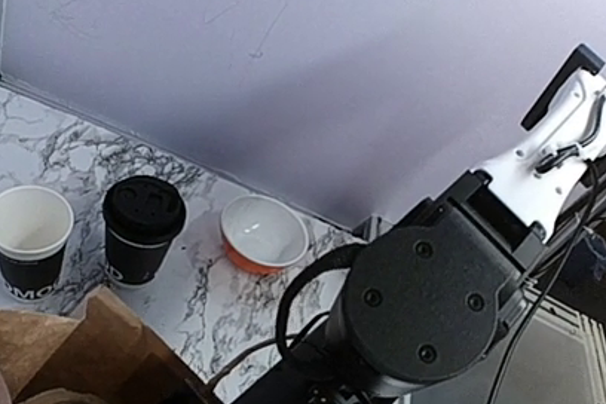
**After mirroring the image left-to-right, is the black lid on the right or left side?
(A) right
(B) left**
A

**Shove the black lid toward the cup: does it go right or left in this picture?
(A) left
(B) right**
A

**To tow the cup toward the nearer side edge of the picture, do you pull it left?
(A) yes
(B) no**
A

